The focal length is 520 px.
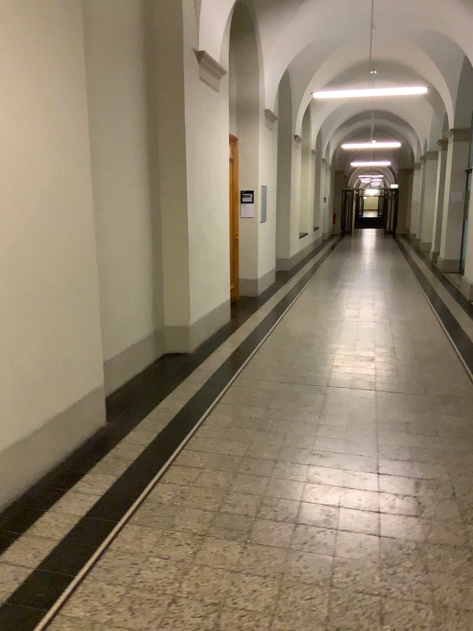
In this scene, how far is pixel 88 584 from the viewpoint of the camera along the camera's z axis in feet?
7.09

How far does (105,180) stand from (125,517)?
8.43 feet

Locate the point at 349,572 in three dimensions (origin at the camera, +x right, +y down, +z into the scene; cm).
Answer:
(49, 112, 223)

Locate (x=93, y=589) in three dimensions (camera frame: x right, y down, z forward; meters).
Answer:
(-0.58, 1.14, 2.13)

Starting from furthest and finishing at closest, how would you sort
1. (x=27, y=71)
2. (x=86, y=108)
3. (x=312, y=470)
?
(x=86, y=108)
(x=312, y=470)
(x=27, y=71)

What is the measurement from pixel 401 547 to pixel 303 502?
1.78 feet

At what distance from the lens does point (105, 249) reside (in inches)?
162

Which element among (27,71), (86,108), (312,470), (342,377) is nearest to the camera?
(27,71)

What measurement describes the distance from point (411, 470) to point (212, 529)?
1260mm

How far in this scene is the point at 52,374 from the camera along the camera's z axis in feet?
10.1

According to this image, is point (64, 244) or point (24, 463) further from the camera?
point (64, 244)

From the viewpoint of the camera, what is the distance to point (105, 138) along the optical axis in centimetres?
410

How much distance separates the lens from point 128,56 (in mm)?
4344

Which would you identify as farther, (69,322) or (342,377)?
(342,377)

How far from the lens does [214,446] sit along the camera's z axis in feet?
11.1

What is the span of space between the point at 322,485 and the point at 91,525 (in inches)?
48.9

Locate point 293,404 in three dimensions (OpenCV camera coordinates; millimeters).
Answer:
(449, 744, 4074)

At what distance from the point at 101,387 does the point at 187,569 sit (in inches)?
70.4

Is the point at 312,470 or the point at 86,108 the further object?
the point at 86,108

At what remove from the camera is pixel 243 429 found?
364 cm

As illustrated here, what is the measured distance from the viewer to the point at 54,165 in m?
2.97

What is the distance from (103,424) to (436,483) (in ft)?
7.25

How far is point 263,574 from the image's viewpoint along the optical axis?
222cm
